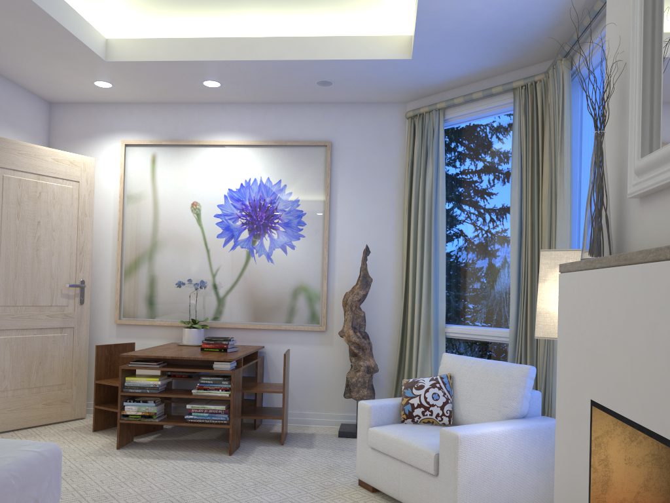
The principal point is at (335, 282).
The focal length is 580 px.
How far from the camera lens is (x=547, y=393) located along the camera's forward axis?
131 inches

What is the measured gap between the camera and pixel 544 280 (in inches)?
81.4

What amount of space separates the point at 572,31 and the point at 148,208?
3.23 metres

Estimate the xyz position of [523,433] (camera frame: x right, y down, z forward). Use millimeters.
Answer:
(854, 683, 2621)

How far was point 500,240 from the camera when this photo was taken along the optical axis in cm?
389

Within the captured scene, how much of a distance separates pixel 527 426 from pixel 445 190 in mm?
1991

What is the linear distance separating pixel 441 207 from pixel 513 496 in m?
2.14

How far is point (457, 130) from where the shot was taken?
4.18 m

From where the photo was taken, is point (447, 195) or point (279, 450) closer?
point (279, 450)

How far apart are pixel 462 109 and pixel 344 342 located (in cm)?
190

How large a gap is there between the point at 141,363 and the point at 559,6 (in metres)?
3.14

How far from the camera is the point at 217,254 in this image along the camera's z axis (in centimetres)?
455

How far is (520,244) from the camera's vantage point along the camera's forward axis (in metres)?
3.65

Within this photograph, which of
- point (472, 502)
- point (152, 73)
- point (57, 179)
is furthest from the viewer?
point (57, 179)

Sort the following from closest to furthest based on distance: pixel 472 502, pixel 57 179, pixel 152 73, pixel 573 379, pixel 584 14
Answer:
1. pixel 573 379
2. pixel 472 502
3. pixel 584 14
4. pixel 152 73
5. pixel 57 179

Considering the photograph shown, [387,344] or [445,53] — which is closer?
[445,53]

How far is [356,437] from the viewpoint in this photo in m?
4.11

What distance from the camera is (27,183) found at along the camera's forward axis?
4086 mm

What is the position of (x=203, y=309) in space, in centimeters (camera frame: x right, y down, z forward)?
(-104, 21, 455)

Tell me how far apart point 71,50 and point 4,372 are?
2.19m

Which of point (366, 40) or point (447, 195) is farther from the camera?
point (447, 195)

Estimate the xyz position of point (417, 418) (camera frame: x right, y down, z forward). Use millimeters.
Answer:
(427, 707, 3010)

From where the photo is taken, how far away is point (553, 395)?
126 inches
